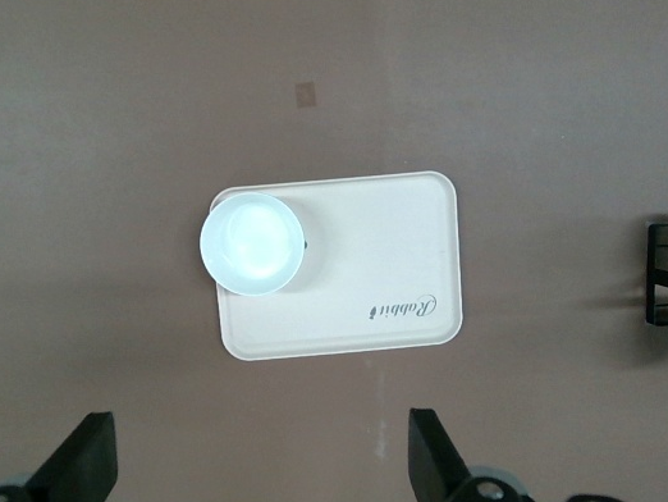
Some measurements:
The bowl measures 12.0 centimetres across.
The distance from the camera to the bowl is 60.3 centimetres.
